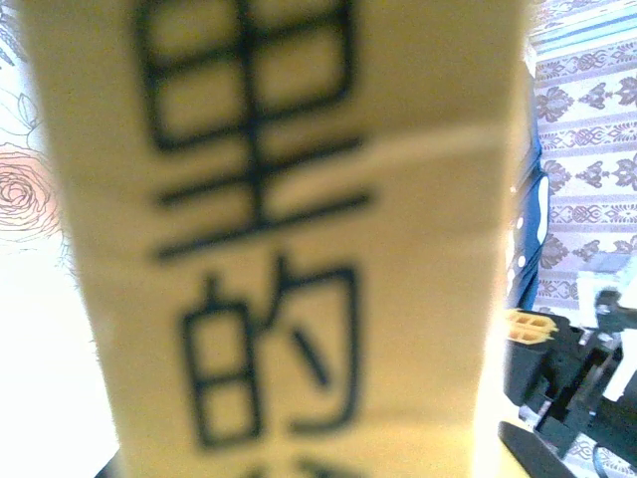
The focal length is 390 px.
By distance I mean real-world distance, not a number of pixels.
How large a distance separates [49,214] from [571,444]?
0.318 m

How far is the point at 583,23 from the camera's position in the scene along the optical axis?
2.225 feet

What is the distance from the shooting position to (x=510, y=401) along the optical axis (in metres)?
0.288

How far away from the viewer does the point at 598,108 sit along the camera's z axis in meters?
0.686

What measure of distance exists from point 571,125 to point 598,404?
2.100ft

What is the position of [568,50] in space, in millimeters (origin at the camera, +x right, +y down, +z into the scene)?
(459, -352, 714)

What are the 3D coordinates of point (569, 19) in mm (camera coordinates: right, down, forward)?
(442, -392, 683)

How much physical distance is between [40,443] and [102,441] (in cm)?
2.5

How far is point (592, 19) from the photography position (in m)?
0.669

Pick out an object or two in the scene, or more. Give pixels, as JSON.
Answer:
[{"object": "yellow cover", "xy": [279, 249]}]

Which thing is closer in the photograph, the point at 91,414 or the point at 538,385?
the point at 91,414

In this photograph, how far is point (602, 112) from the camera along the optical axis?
0.682m

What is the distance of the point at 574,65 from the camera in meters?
0.717

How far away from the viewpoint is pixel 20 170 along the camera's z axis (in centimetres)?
15.5

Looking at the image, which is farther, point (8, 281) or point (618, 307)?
point (618, 307)

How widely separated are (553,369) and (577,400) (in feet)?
0.086

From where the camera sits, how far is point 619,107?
2.184ft

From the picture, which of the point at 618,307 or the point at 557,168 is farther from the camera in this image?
the point at 557,168
